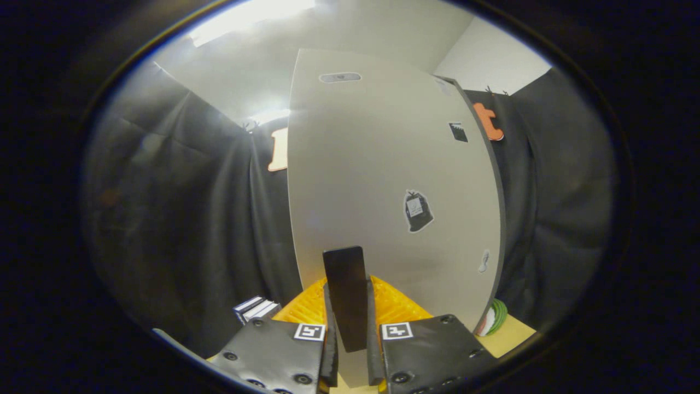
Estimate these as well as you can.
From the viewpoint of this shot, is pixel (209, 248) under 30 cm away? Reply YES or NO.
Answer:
NO
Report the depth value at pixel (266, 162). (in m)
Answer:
~0.860 m
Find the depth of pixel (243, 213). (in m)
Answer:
~0.773 m
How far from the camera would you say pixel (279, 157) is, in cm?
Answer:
~84.9 cm
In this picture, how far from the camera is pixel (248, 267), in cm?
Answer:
~70.6 cm
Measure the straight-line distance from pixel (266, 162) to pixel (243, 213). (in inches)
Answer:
~12.9 in
